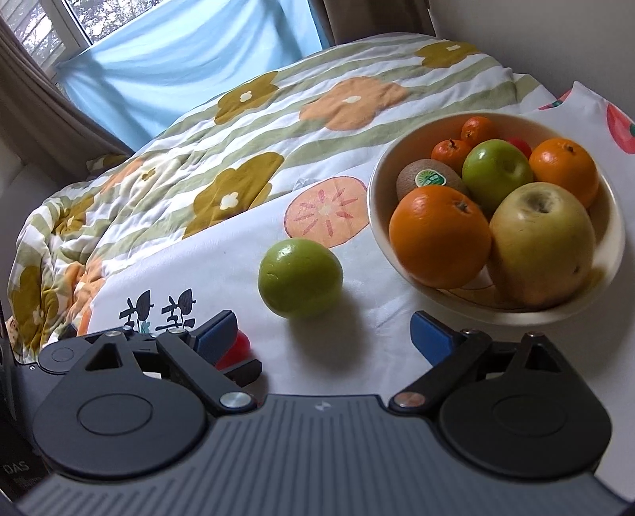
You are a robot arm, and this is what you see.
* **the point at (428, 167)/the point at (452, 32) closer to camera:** point at (428, 167)
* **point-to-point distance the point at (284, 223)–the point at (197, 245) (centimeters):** 10.5
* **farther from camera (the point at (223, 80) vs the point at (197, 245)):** point at (223, 80)
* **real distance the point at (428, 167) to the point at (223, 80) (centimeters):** 143.5
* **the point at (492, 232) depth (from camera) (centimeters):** 14.5
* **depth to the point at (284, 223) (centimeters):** 27.2
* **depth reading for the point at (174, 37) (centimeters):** 103.2
